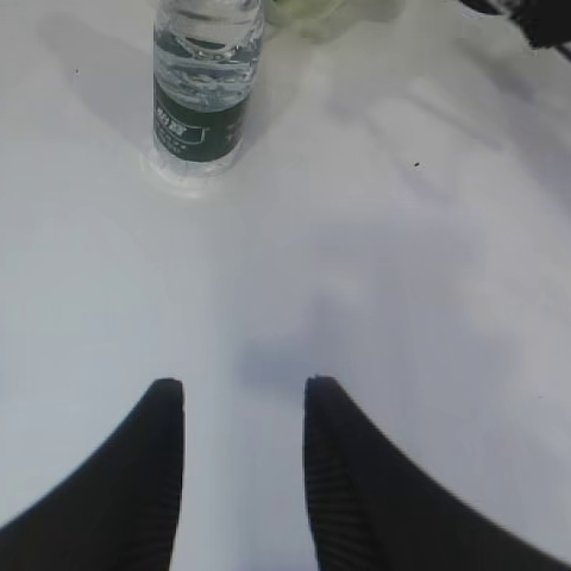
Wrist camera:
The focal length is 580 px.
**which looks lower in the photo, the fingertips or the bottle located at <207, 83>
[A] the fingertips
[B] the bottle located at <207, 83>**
A

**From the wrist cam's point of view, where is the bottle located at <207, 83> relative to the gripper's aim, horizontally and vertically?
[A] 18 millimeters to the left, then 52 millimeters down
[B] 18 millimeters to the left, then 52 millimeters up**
B

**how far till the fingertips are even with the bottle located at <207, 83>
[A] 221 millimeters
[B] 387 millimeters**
A

